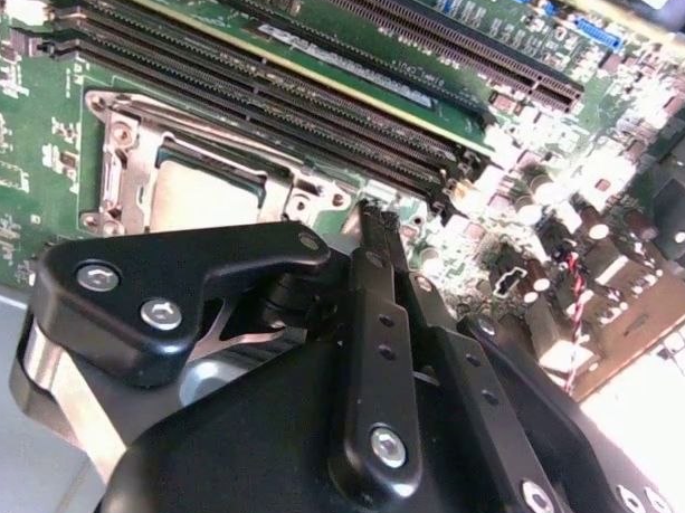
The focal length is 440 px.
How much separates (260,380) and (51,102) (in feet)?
0.492

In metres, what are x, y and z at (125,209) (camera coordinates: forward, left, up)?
(0.177, 0.088, 0.019)

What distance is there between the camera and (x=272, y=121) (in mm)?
152

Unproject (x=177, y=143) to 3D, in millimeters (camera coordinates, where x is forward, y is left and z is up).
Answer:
(162, 61, 42)

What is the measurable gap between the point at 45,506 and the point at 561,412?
0.184 m

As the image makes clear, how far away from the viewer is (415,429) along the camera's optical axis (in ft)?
0.221

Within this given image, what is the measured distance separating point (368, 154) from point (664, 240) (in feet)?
0.363

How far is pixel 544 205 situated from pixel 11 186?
0.216 meters

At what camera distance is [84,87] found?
15.6cm

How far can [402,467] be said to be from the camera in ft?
0.200

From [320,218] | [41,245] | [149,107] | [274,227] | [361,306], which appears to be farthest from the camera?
[41,245]

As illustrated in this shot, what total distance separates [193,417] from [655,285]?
16.6cm

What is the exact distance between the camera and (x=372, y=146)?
0.154 meters

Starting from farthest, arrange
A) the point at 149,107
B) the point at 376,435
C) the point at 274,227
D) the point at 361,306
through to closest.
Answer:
the point at 149,107 → the point at 274,227 → the point at 361,306 → the point at 376,435

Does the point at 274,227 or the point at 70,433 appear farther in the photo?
the point at 274,227

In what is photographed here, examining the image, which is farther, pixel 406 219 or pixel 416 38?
pixel 406 219

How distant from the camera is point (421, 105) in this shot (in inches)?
4.99

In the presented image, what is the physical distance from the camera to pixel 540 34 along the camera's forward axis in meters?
0.133

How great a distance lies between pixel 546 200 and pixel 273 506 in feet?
0.458

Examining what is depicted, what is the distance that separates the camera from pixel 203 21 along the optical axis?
0.362 feet

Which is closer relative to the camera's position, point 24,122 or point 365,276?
point 365,276

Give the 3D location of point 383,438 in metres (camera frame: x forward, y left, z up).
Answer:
(0.064, -0.006, -0.026)

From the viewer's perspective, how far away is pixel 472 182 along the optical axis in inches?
5.83
